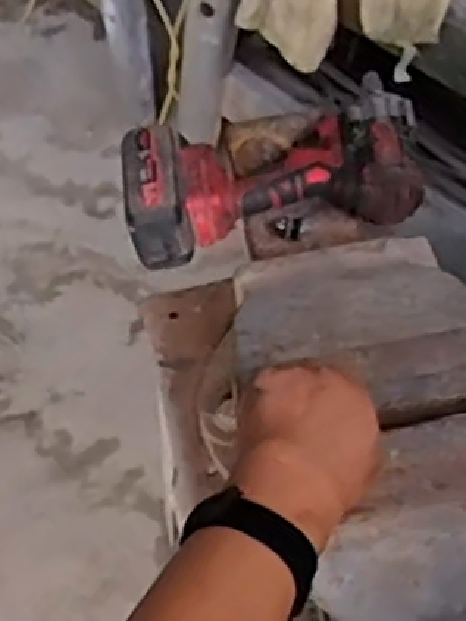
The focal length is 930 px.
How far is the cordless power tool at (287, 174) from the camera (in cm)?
85.1
